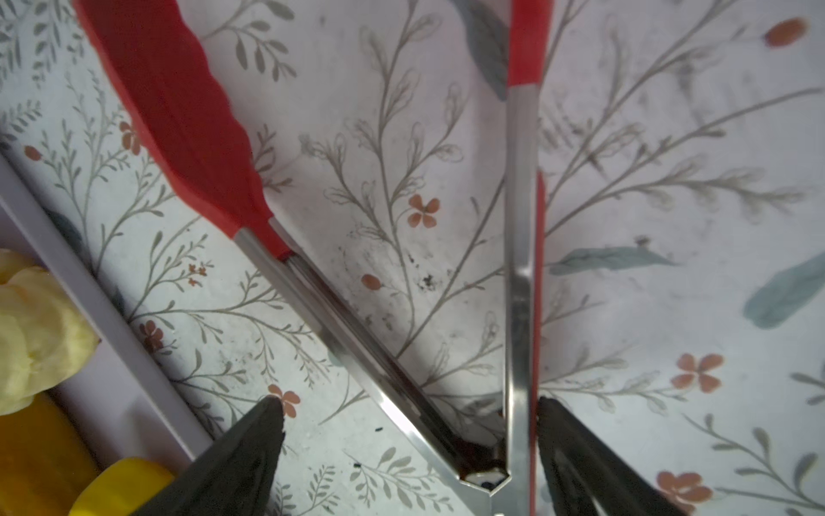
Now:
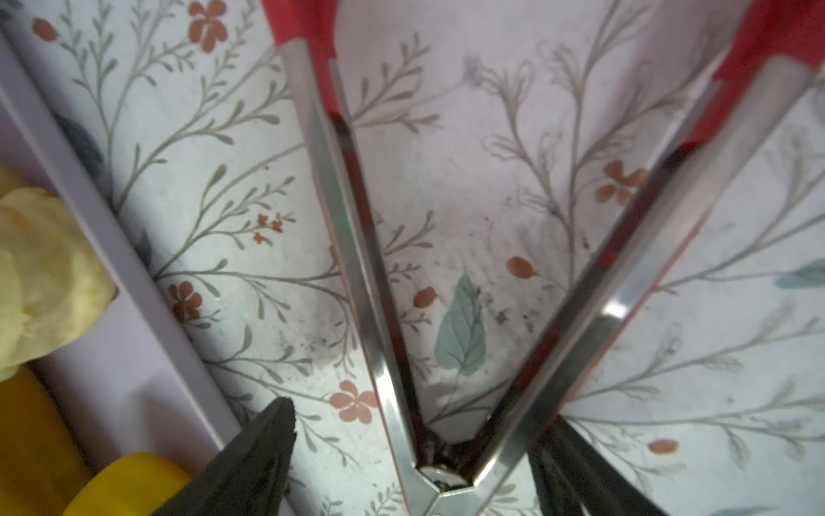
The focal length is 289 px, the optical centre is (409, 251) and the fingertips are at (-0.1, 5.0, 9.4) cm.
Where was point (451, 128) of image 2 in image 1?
[302, 186]
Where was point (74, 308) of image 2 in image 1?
[69, 350]
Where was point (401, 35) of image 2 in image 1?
[255, 127]
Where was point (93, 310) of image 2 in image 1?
[83, 350]
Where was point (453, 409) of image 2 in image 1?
[352, 398]
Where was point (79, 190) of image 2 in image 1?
[65, 264]
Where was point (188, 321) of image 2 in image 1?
[156, 350]
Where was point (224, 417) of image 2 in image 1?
[187, 423]
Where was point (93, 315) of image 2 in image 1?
[84, 354]
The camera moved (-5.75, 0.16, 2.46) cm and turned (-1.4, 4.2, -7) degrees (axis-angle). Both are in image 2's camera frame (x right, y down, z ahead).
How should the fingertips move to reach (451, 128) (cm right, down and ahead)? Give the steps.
Same point in image 1: (302, 186)
Lens distortion: small
Corrected for the turn = (302, 186) rotated by (1.4, -4.2, 7) degrees = (286, 162)
Shift in x = 286 − 451 = -165 px
Pixels from centre = 286 − 409 = -123 px
Depth = (focal length × move right − pixels from centre × move ahead) / shift = (289 × (-5.75) − (-123) × 2.46) / (-165) = (-1661.75 − (-302.58)) / (-165) = -1359.17 / (-165) = 8.2 cm
Right of the camera ≈ 1.2 cm
Down from the camera ≈ -3.3 cm
From the fingertips = (right, down, depth) − fingertips = (1.2, -3.3, 8.2) − (-0.1, 5.0, 9.4) = (1.3, -8.3, -1.2) cm
Between the fingers? no
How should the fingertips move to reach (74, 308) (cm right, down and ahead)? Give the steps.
Same point in image 1: (69, 350)
Lens distortion: small
Corrected for the turn = (69, 350) rotated by (1.4, -4.2, 7) degrees = (6, 304)
Shift in x = 6 − 74 = -68 px
Pixels from centre = 6 − 409 = -403 px
Depth = (focal length × move right − pixels from centre × move ahead) / shift = (289 × (-5.75) − (-403) × 2.46) / (-68) = (-1661.75 − (-991.38)) / (-68) = -670.37 / (-68) = 9.9 cm
Right of the camera = (x − centre x) × depth / focal length = (74 − 409) × 9.9 / 289 = -11.5 cm
Down from the camera = (y − centre y) × depth / focal length = (308 − 251) × 9.9 / 289 = 2.0 cm
From the fingertips = (right, down, depth) − fingertips = (-11.5, 2.0, 9.9) − (-0.1, 5.0, 9.4) = (-11.4, -3.0, 0.5) cm
Between the fingers? no
